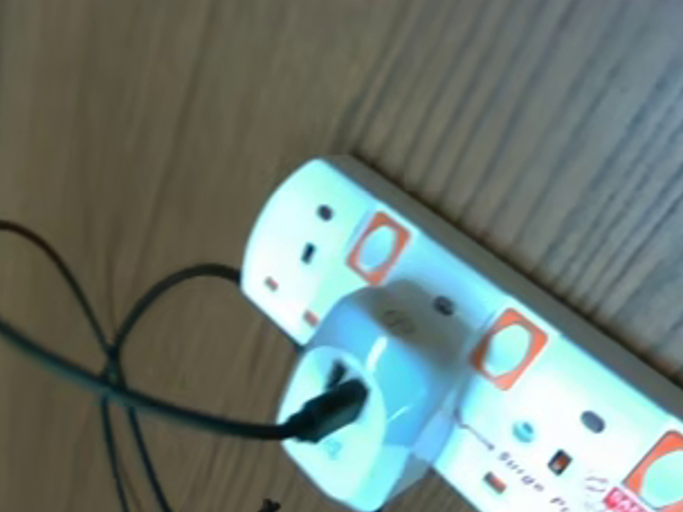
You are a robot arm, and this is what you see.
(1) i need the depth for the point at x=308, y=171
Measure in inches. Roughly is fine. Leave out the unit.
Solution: 11
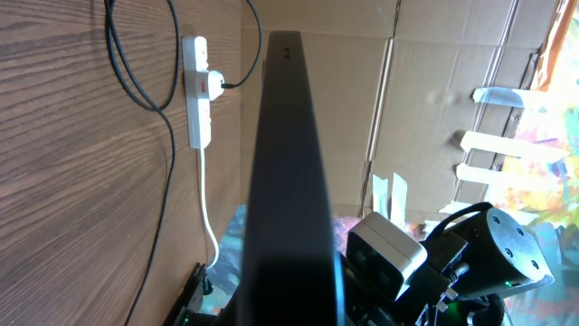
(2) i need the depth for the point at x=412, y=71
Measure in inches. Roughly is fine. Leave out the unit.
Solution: 34
